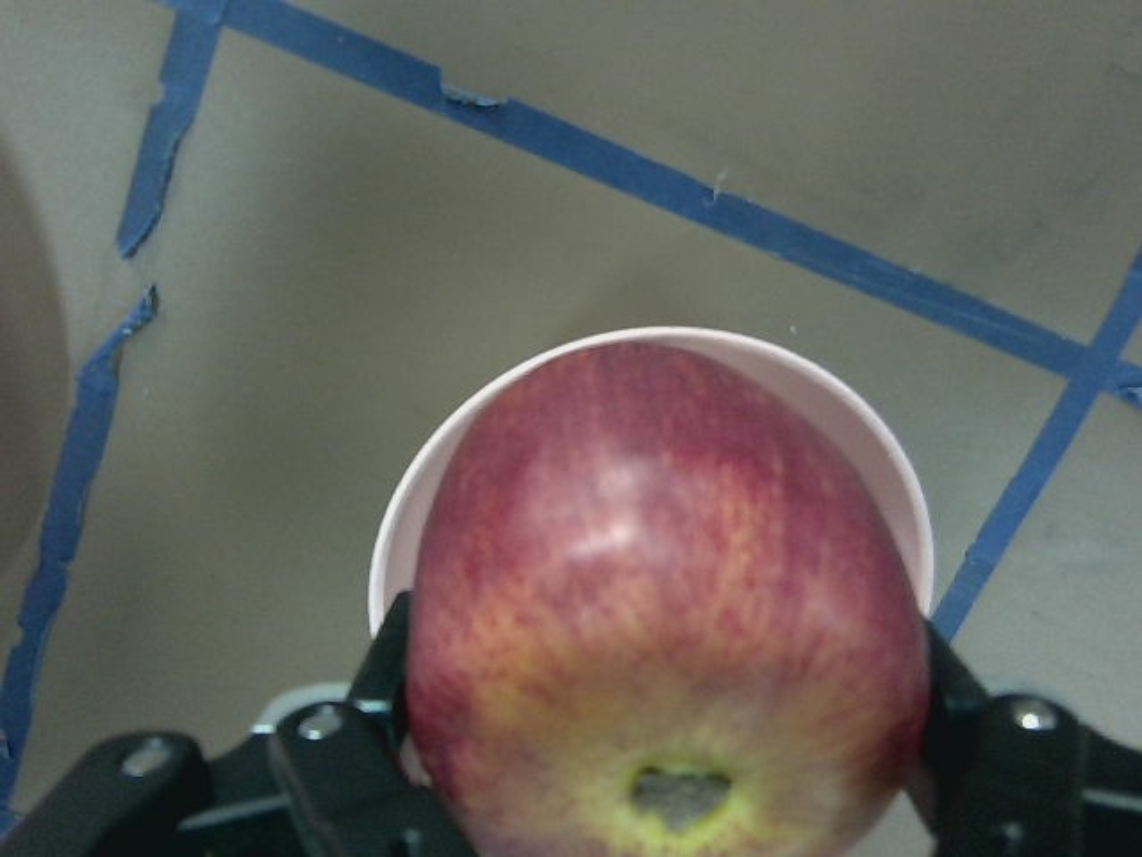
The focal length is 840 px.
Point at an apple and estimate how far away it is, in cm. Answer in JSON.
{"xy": [668, 647], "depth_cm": 10.8}
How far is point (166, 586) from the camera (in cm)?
22.5
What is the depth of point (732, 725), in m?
0.111
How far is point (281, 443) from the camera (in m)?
0.216
